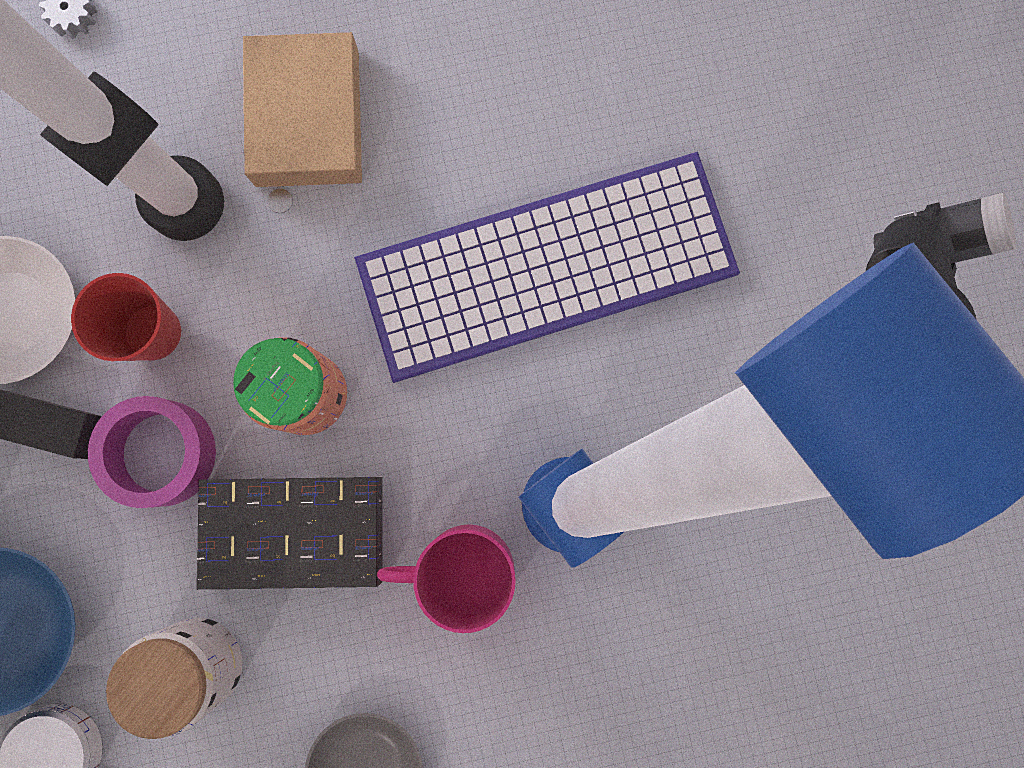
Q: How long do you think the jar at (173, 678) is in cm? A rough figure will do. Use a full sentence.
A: The longest visible dimension of the jar at (173, 678) is 13 centimetres.
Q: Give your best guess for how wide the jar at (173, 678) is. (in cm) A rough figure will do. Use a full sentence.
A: From the image, the width of the jar at (173, 678) is estimated at 8 centimetres.
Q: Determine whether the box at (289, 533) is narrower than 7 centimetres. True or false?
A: false
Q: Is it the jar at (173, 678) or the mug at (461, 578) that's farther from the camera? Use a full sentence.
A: From the camera's viewpoint, the farther of the jar at (173, 678) and the mug at (461, 578) is the mug.
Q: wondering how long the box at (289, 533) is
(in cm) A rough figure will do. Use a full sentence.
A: The physical length of the box at (289, 533) comes to roughly 17 centimetres.
